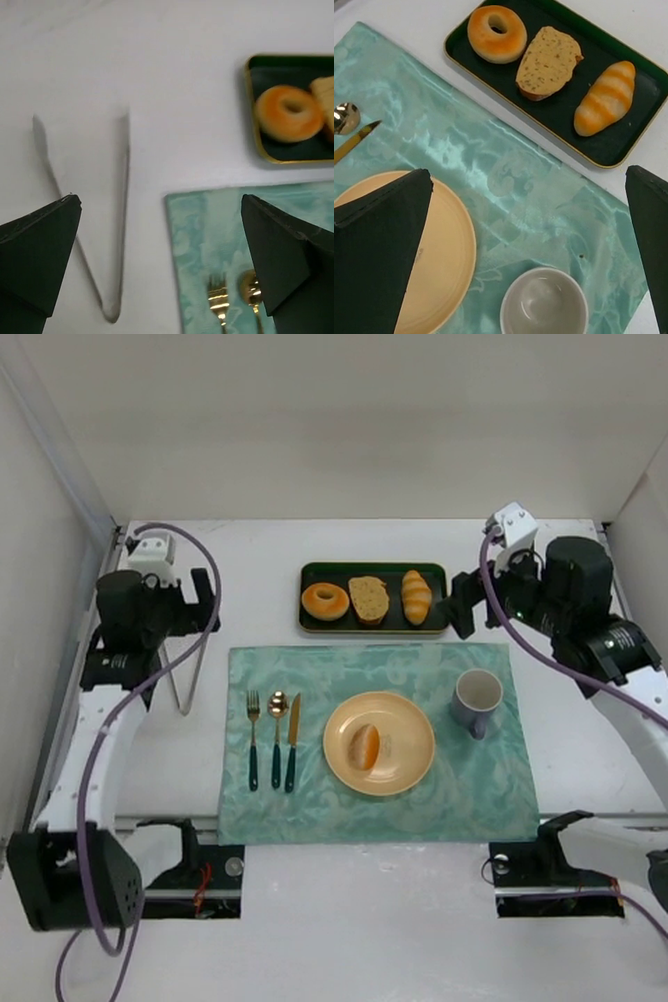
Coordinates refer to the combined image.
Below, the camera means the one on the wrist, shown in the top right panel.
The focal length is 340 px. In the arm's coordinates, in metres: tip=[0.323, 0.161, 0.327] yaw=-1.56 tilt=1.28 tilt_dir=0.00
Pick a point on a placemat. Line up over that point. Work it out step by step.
Placemat: pixel (521, 171)
Going straight down, the gripper lands at: (527, 240)
Error right in the image ≈ -0.009 m
Error up in the image ≈ 0.087 m
Image right, in the arm's axes = (cos(yaw), sin(yaw)) = (cos(-1.56), sin(-1.56)) = (0.011, -1.000)
Image up, in the arm's axes = (-sin(yaw), cos(yaw)) = (1.000, 0.011)
Move = error right * image right + error up * image up = -0.009 * (0.011, -1.000) + 0.087 * (1.000, 0.011) = (0.087, 0.010) m
New position = tip + move = (0.323, 0.161) + (0.087, 0.010) = (0.410, 0.171) m
Length of the move = sqrt(0.087^2 + 0.010^2) = 0.088 m
Already lined up (within 0.02 m)? 0.088 >= 0.02, so no
